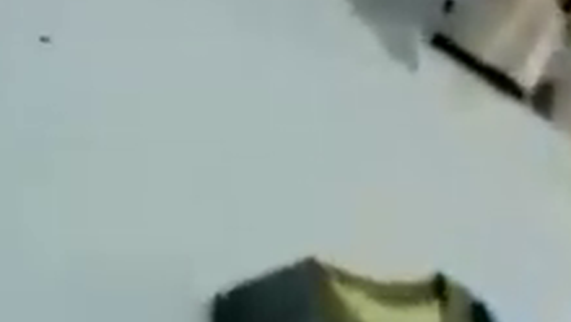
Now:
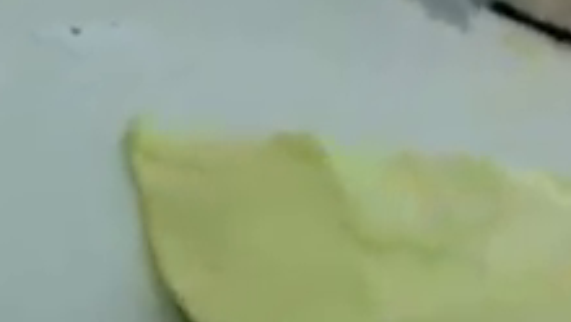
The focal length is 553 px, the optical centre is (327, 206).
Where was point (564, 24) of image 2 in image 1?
[504, 69]
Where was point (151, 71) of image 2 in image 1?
[124, 105]
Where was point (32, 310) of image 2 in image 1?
out of view
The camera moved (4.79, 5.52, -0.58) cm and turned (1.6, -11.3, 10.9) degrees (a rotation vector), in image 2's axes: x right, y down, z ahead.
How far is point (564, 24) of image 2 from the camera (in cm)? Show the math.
In image 1: (504, 69)
Lens distortion: too large to triangulate
Estimated depth ≈ 135.2 cm
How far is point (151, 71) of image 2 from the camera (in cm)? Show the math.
In image 1: (124, 105)
Lens distortion: too large to triangulate
Estimated depth ≈ 34.6 cm
